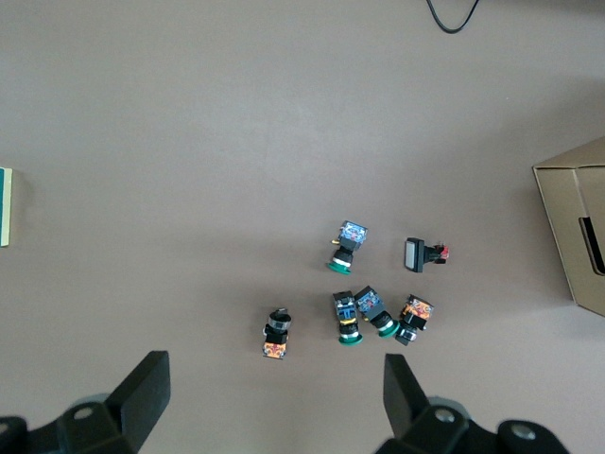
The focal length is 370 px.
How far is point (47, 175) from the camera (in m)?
0.555
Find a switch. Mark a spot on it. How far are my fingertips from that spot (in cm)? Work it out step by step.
Where the fingertips would meet: pixel (280, 361), depth ≈ 16.4 cm
Switch: pixel (5, 206), depth ≈ 54.5 cm
Ahead = object depth - fingertip depth = 54.5 - 16.4 = 38.1 cm
Right of the fingertips ≈ -44.0 cm
Down from the fingertips ≈ -9.3 cm
Straight-line distance = √(ahead² + right² + down²) = √(38.1² + (-44.0)² + (-9.3)²) = 58.9 cm
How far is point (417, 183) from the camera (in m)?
0.569
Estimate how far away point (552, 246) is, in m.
0.586
